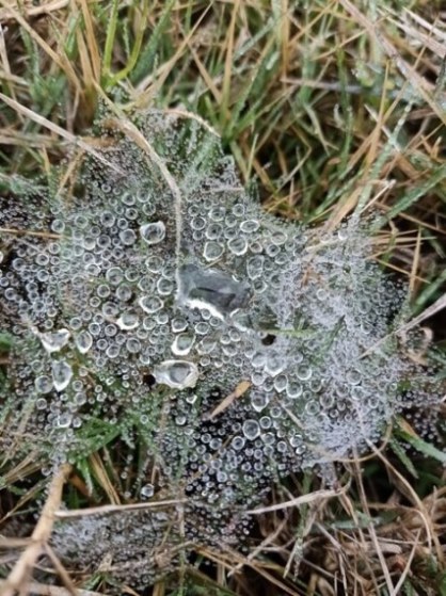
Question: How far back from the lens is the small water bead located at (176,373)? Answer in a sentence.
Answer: Along the camera's viewing axis, the small water bead located at (176,373) is 18.0 cm out.

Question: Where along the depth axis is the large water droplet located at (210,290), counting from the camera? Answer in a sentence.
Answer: Looking through the camera, the large water droplet located at (210,290) is about 18.5 cm away.

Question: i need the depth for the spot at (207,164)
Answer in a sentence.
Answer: The distance between the lens and the spot at (207,164) is 19.1 cm.

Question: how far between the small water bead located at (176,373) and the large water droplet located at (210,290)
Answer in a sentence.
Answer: A string stretched from the small water bead located at (176,373) to the large water droplet located at (210,290) would measure 1.5 cm.

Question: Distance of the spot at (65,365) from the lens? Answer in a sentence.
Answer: Measured from the camera, the spot at (65,365) is 17.9 cm away.

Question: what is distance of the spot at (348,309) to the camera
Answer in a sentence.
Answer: Looking through the camera, the spot at (348,309) is about 18.7 cm away.

